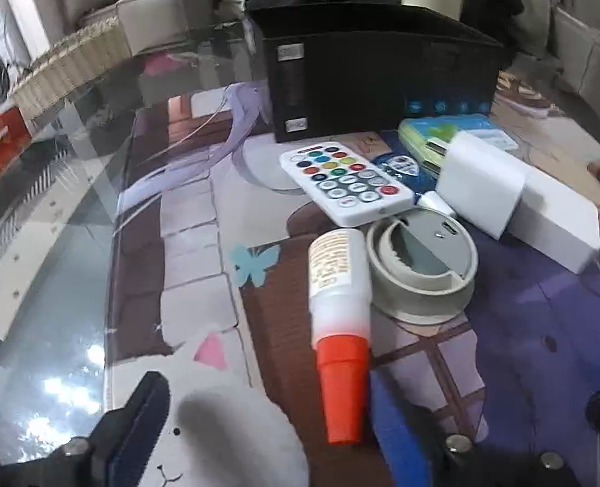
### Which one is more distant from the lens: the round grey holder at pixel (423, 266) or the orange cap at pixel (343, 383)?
The round grey holder.

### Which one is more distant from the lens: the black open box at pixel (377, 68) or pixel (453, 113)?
Pixel (453, 113).

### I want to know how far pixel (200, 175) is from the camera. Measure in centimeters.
20.5 cm.

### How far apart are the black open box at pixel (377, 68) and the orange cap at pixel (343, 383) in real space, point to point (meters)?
0.170 m.

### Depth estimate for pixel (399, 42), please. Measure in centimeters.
17.1 cm.

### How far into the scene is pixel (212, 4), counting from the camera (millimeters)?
781 mm.

